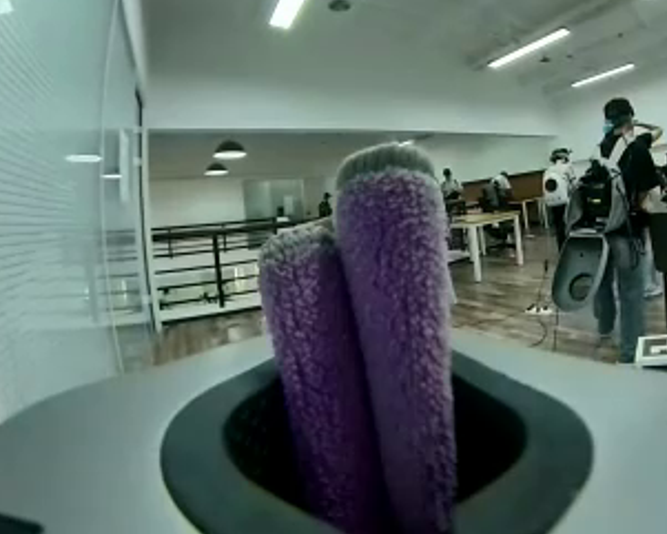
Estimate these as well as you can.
Checking: how far is the spot at column 216, row 65 from my camera right now? Use metres. Round it. 3.4 metres
From where this photo was taken, how far away is the spot at column 235, row 49? Use metres. Round it. 3.4 metres
what is distance of the spot at column 317, row 78 to the camera
Use metres. Round it. 3.9 metres
Depth reading at the spot at column 94, row 333? Use metres. Round it. 1.2 metres
Along the viewing direction, how far away is the spot at column 151, row 258? Use metres. Round it. 3.3 metres
